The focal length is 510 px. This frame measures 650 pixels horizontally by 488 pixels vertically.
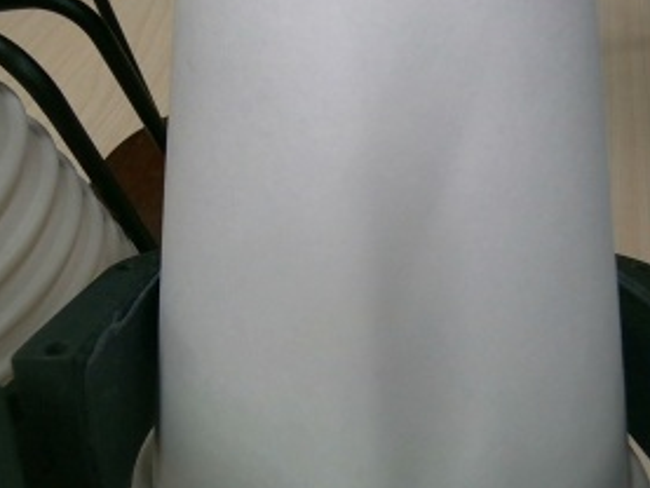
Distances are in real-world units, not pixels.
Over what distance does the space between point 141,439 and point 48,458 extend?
0.049ft

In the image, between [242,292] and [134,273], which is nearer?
[242,292]

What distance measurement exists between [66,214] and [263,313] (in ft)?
0.324

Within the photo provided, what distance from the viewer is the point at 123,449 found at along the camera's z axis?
0.071 metres

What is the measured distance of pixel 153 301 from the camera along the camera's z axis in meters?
0.080

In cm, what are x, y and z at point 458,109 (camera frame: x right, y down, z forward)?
(1.5, -1.5, 5.8)

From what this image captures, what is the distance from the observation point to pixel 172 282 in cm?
7.2

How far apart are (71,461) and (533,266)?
6.3 centimetres

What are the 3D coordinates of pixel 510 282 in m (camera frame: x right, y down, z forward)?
(0.022, 0.005, 0.060)

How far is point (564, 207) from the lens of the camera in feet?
0.207

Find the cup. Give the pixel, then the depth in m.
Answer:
(390, 245), 0.058 m

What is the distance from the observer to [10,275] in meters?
0.120

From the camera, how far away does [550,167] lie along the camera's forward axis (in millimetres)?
62

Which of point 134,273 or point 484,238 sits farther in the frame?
point 134,273

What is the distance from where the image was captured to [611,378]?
0.224 ft

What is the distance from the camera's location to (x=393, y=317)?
0.059 metres

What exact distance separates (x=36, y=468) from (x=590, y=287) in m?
0.075
